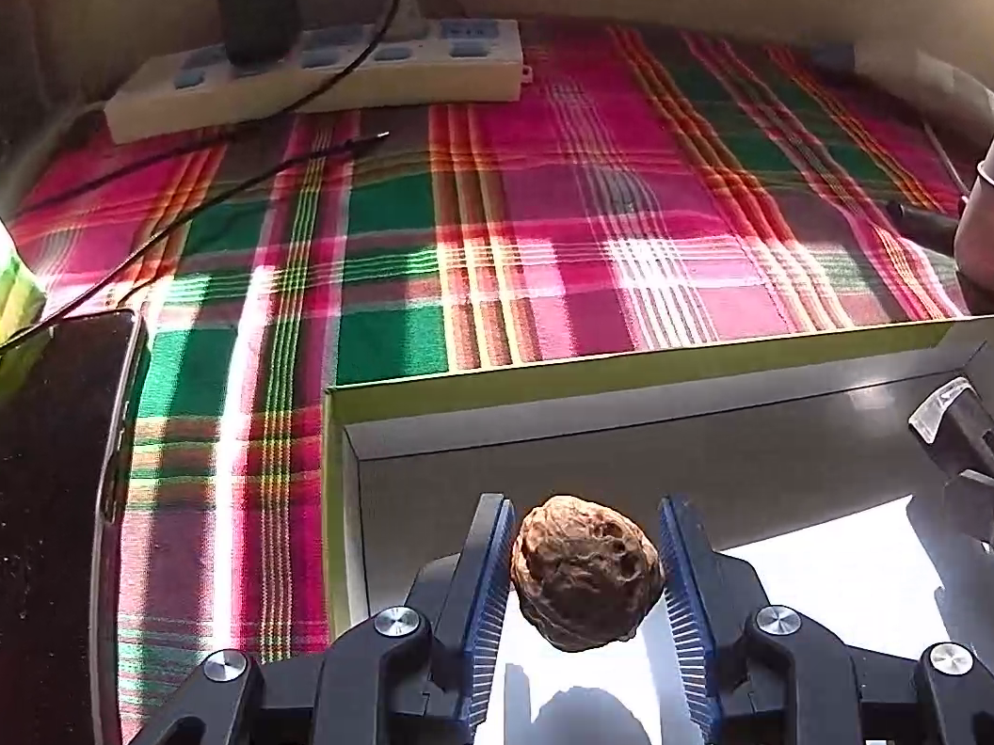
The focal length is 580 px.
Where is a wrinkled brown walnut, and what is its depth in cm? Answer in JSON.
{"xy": [585, 571], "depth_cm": 10.1}
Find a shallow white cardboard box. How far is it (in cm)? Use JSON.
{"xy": [633, 398], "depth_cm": 16.4}
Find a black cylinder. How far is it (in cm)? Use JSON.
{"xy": [956, 420], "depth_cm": 15.2}
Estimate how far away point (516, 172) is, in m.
0.249
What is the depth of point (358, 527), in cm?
13.8
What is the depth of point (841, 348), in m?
0.171
